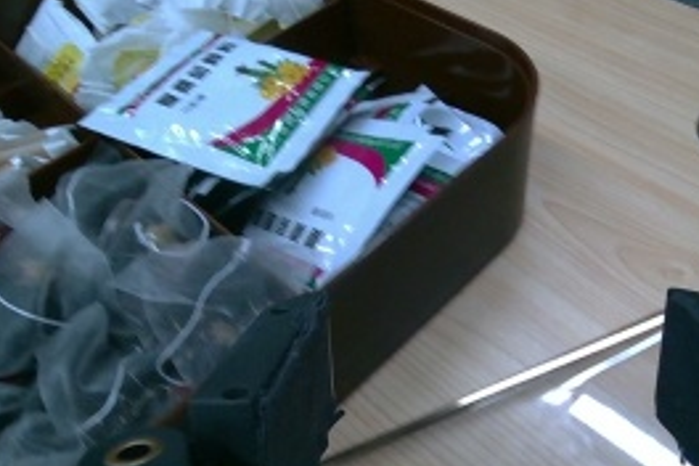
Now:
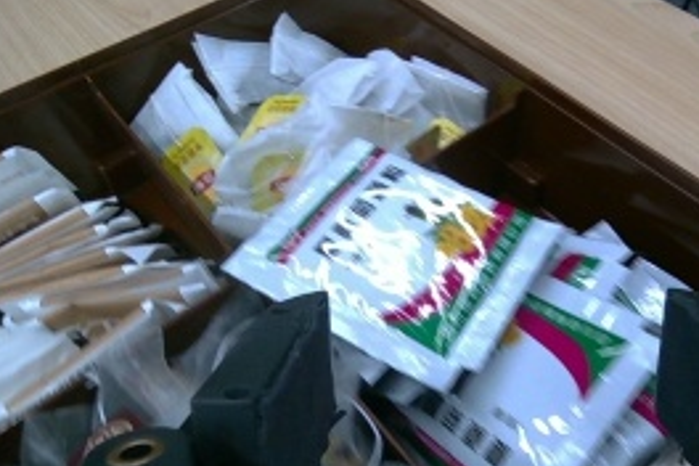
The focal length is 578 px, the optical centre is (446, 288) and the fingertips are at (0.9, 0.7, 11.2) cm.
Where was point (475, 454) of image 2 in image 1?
[297, 243]
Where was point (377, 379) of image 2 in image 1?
[209, 191]
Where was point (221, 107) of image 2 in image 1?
[90, 28]
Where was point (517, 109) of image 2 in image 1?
[342, 2]
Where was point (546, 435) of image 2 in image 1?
[352, 216]
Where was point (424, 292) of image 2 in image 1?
[247, 124]
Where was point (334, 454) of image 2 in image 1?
[166, 235]
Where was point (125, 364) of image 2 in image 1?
out of view
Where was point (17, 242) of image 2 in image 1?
out of view
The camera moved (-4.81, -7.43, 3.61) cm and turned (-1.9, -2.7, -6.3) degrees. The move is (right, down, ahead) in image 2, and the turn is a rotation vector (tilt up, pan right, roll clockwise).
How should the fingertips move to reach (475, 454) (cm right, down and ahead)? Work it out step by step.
Same point in image 1: (297, 243)
Lens distortion: small
With the camera's turn undone = (297, 243) rotated by (1.9, 2.7, 6.3) degrees = (332, 210)
Shift in y = 210 - 454 = -244 px
Pixels from centre = 210 - 288 = -78 px
Depth = (focal length * move down - pixels from centre * move ahead) / shift = (578 * (-7.43) - (-78) * 3.61) / (-244) = (-4294.54 - (-281.58)) / (-244) = -4012.96 / (-244) = 16.4 cm
Right of the camera = (x - centre x) * depth / focal length = (475 - 446) * 16.4 / 578 = 0.8 cm
Down from the camera = (y - centre y) * depth / focal length = (454 - 288) * 16.4 / 578 = 4.7 cm
Offset = (right, down, depth) - fingertips = (0.8, 4.7, 16.4) - (0.9, 0.7, 11.2) = (-0.1, 4.0, 5.2) cm
Would the fingertips close on that exact spot? no
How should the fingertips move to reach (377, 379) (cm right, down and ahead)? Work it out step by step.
Same point in image 1: (209, 191)
Lens distortion: small
With the camera's turn undone = (209, 191) rotated by (1.9, 2.7, 6.3) degrees = (252, 149)
Shift in y = 149 - 379 = -230 px
Pixels from centre = 149 - 288 = -139 px
Depth = (focal length * move down - pixels from centre * move ahead) / shift = (578 * (-7.43) - (-139) * 3.61) / (-230) = (-4294.54 - (-501.79)) / (-230) = -3792.75 / (-230) = 16.5 cm
Right of the camera = (x - centre x) * depth / focal length = (377 - 446) * 16.5 / 578 = -2.0 cm
Down from the camera = (y - centre y) * depth / focal length = (379 - 288) * 16.5 / 578 = 2.6 cm
Offset = (right, down, depth) - fingertips = (-2.0, 2.6, 16.5) - (0.9, 0.7, 11.2) = (-2.9, 1.9, 5.3) cm
Would the fingertips close on that exact spot? no
